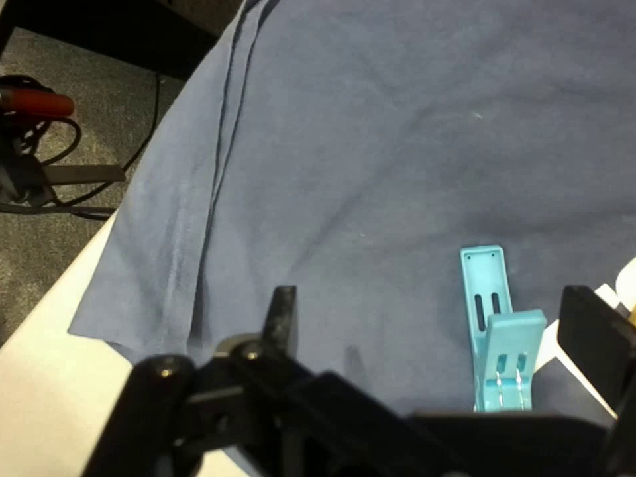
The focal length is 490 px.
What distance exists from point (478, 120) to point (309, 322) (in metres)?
0.145

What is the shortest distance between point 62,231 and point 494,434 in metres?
1.235

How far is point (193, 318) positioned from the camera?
29.2 cm

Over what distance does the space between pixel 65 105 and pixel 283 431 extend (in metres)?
0.473

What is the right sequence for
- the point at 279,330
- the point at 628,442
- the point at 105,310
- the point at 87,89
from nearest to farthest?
the point at 628,442
the point at 279,330
the point at 105,310
the point at 87,89

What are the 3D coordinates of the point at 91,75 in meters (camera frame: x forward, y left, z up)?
(1.066, 0.488, 0.352)

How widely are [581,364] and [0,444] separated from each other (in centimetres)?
38.9

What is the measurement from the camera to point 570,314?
0.149m

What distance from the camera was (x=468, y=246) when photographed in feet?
0.852

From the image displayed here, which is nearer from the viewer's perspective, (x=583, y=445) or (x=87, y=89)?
(x=583, y=445)

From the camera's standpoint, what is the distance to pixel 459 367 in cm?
27.5

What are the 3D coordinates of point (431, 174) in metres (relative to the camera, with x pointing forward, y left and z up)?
(0.257, -0.061, 0.034)

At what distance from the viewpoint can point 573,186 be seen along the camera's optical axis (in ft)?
0.806

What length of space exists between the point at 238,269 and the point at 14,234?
44.01 inches

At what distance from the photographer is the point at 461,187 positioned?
25.5 centimetres

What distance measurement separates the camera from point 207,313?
29.3cm

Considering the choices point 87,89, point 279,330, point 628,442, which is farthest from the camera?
point 87,89

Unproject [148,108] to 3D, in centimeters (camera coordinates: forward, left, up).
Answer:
(105.3, 36.2, 27.9)

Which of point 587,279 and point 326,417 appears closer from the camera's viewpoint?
point 326,417

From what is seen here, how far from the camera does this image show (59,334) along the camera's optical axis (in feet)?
1.073

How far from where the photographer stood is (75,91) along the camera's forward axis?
1.078 m

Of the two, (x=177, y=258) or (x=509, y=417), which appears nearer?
(x=509, y=417)

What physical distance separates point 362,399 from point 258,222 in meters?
0.196
